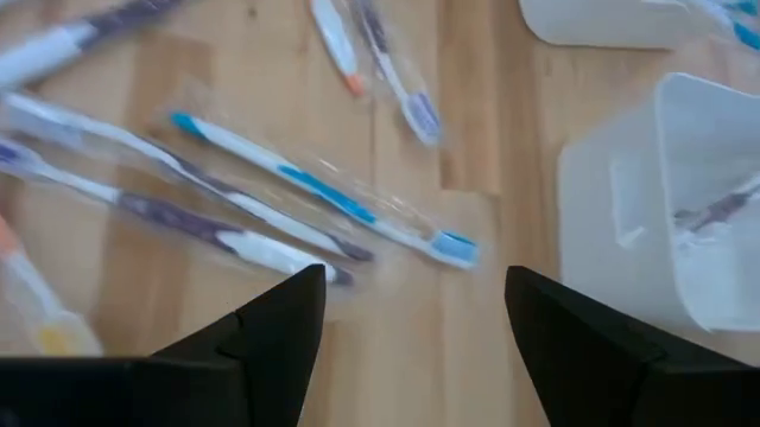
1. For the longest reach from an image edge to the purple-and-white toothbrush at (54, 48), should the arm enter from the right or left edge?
right
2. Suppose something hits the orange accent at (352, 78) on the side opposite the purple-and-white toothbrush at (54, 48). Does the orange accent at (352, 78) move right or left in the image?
left
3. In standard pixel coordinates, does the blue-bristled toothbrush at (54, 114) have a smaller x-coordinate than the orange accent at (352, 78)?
yes
